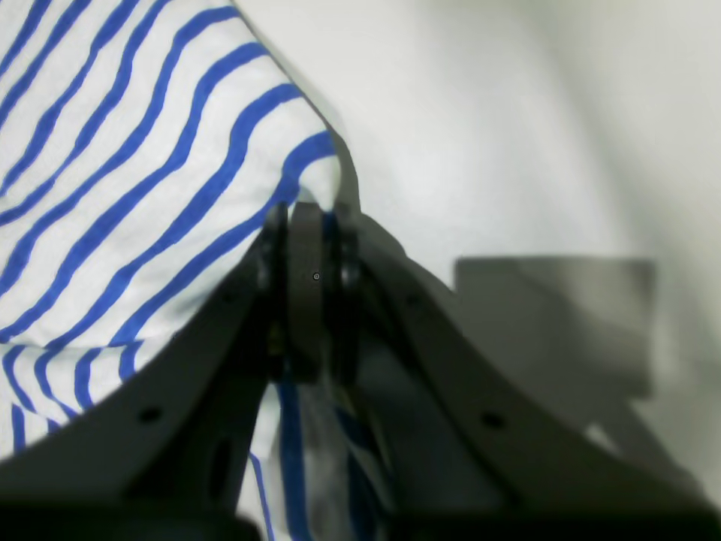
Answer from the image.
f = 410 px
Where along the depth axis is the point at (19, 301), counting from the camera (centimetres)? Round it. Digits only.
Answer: 15
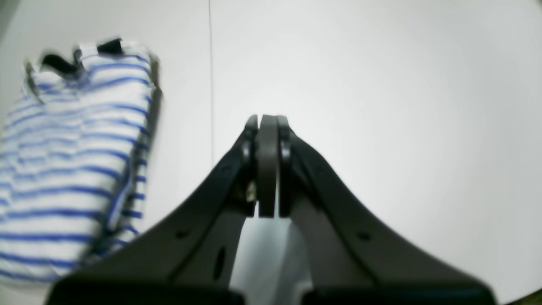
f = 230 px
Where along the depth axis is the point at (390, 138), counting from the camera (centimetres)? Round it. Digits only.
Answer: 22
